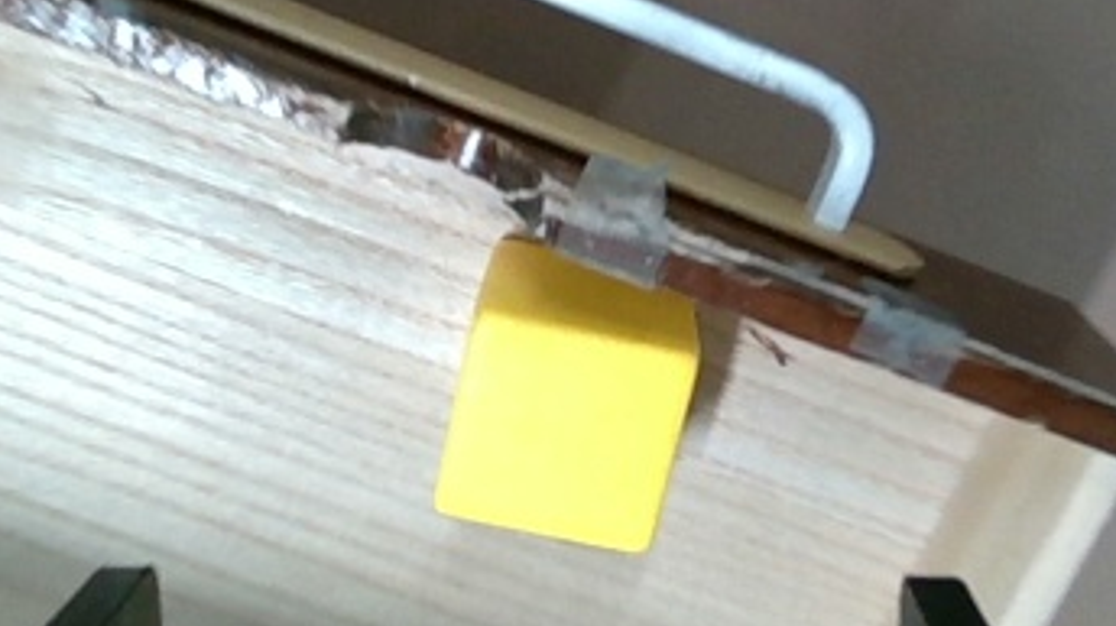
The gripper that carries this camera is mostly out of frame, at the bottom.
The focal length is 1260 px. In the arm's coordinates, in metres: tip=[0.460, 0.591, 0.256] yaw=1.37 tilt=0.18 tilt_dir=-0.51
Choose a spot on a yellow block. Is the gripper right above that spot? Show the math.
Yellow block: at (575, 381)
Where the gripper would land: (627, 104)
Error right in the image: about -0.003 m
Error up in the image: about -0.018 m
Image right, in the arm's axes = (cos(yaw), sin(yaw)) = (cos(1.37), sin(1.37)) = (0.199, 0.980)
Image up, in the arm's axes = (-sin(yaw), cos(yaw)) = (-0.980, 0.199)
Move = error right * image right + error up * image up = -0.003 * (0.199, 0.980) + (-0.018) * (-0.980, 0.199) = (0.017, -0.007) m
Target = tip + move = (0.460, 0.591) + (0.017, -0.007) = (0.477, 0.584) m
Distance to move = sqrt(0.017^2 + (-0.007)^2) = 0.018 m
Lined up (within 0.02 m)? 0.018 < 0.02, so yes
